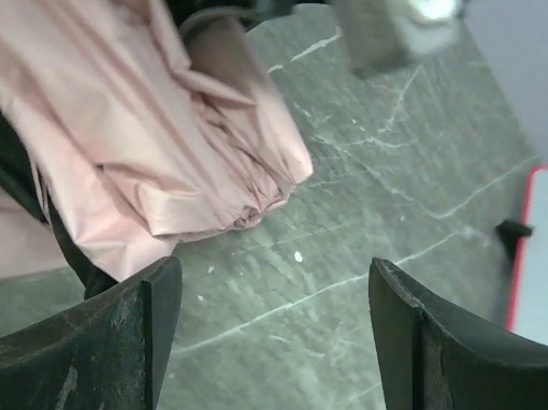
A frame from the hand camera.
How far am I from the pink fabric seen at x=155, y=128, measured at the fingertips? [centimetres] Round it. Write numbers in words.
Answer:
Nine centimetres.
